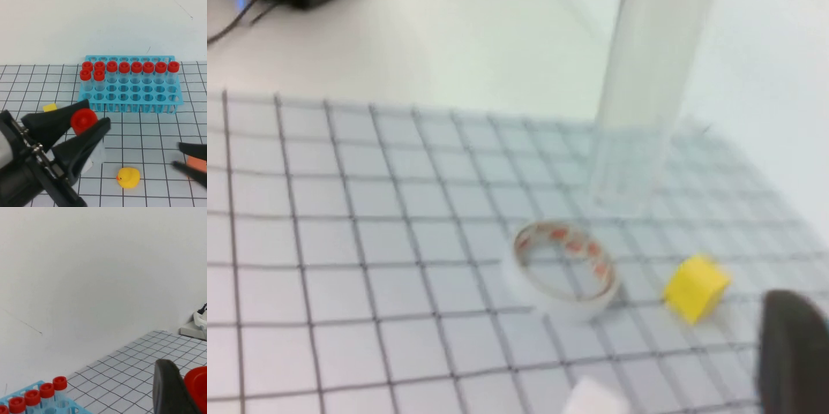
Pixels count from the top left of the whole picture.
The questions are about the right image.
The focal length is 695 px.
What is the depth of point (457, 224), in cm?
54.6
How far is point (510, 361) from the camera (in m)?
0.457
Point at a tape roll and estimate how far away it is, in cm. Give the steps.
Position in the image: (562, 268)
Edge pixels: (512, 245), (614, 296)
Size in the image = sqrt((614 - 512)**2 + (296 - 245)**2) = 114 px
True size ~ 8.5 cm
Distance from the camera = focal length * true size / size in the image = 695 * 8.5 / 114 = 51.8 cm
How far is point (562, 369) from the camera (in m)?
0.468
